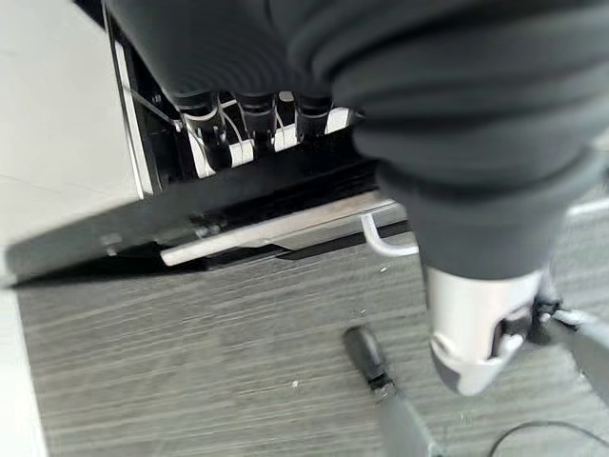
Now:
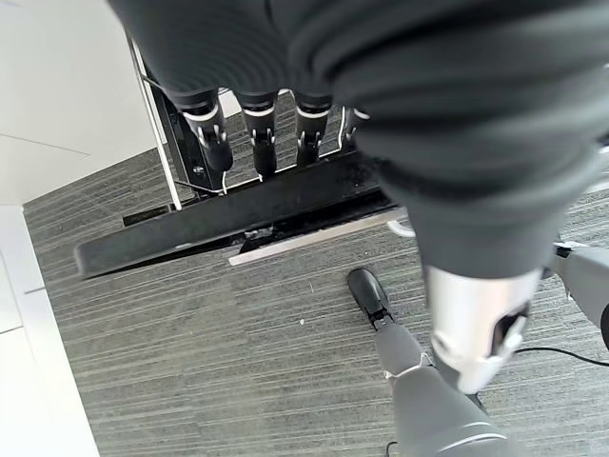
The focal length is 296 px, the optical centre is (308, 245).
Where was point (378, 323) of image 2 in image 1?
[378, 393]
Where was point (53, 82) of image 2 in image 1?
[49, 139]
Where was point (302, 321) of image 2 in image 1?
[295, 383]
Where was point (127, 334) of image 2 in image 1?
[104, 390]
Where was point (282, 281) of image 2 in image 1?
[273, 337]
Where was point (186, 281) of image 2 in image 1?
[172, 333]
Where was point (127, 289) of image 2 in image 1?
[108, 340]
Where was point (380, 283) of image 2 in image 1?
[378, 344]
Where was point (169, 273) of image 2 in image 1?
[154, 324]
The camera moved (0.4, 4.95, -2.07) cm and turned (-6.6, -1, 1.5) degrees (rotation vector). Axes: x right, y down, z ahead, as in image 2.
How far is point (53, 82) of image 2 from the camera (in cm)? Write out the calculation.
Same point in image 1: (49, 139)
Lens distortion: small
Corrected for the turn = (49, 139) rotated by (6.6, 1, -1.5) degrees = (43, 108)
Disparity in y = 108 - 82 = 26 px
Pixels from centre = 108 - 245 = -137 px
Depth = (focal length × move down - pixels from centre × move ahead) / disparity = (296 × 4.95 - (-137) × (-2.07)) / 26 = (1465.2 - 283.59) / 26 = 1181.61 / 26 = 45.4 cm
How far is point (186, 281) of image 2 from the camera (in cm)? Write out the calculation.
Same point in image 1: (172, 333)
Lens distortion: small
Corrected for the turn = (172, 333) rotated by (6.6, 1, -1.5) degrees = (184, 300)
Disparity in y = 300 - 281 = 19 px
Pixels from centre = 300 - 245 = 55 px
Depth = (focal length × move down - pixels from centre × move ahead) / disparity = (296 × 4.95 - 55 × (-2.07)) / 19 = (1465.2 - (-113.85)) / 19 = 1579.05 / 19 = 83.1 cm
